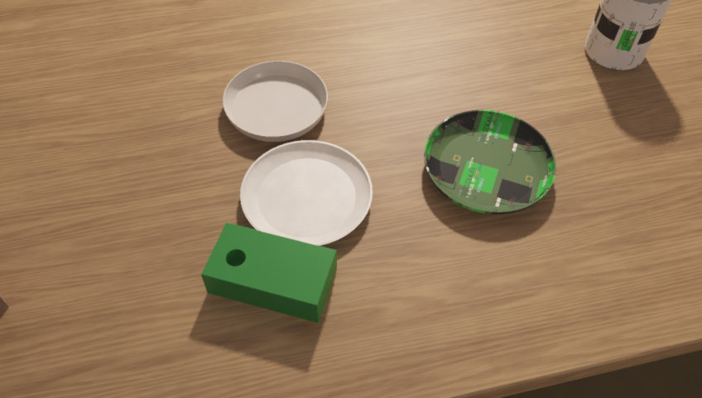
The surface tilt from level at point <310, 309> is 90 deg.
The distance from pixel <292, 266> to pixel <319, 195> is 11.3 cm.
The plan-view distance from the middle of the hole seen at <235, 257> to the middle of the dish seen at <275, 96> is 22.7 cm.
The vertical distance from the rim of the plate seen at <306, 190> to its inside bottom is 1.0 cm.
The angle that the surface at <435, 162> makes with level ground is 26 deg.
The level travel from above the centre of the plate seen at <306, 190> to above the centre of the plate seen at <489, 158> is 20.1 cm.
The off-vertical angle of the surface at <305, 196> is 90 deg.
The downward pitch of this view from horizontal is 54 deg.
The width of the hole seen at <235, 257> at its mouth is 1.9 cm.
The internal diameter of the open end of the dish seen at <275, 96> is 11.9 cm.
